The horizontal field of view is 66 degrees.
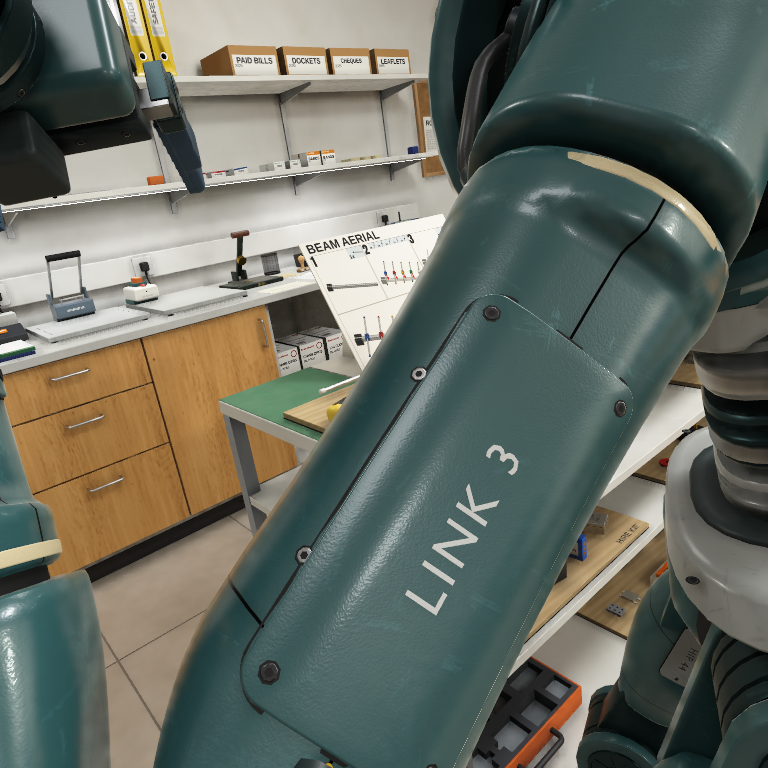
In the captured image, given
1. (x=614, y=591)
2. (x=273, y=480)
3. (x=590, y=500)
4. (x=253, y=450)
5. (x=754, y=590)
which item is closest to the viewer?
(x=590, y=500)

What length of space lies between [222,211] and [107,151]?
0.553 meters

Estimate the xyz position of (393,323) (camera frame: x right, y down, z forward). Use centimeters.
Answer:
(0.3, -1.7, 16.2)

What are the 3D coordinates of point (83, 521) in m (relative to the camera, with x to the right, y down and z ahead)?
(-1.029, 0.471, 2.028)

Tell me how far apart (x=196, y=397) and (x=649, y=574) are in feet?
5.327

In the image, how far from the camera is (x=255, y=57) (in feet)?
8.398

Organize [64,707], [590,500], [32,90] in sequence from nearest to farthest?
[64,707] → [590,500] → [32,90]

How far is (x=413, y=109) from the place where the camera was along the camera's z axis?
3537 millimetres

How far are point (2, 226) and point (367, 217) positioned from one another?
316.1cm

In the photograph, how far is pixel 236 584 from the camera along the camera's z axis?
0.420ft

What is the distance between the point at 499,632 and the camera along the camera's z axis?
0.126m

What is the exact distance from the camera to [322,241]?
120.7 centimetres

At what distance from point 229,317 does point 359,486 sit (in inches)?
87.58

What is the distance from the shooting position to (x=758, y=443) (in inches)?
15.65

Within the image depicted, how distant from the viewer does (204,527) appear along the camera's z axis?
7.897 ft

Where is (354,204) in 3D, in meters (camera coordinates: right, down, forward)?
(-0.168, -1.021, 3.370)

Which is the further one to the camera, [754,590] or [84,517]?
[84,517]

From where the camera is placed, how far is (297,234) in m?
3.117

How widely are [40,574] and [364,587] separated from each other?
71 millimetres

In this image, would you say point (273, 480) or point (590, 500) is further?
point (273, 480)

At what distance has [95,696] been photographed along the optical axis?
0.130m

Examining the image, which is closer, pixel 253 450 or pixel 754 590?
pixel 754 590

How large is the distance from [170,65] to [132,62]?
2.422 m
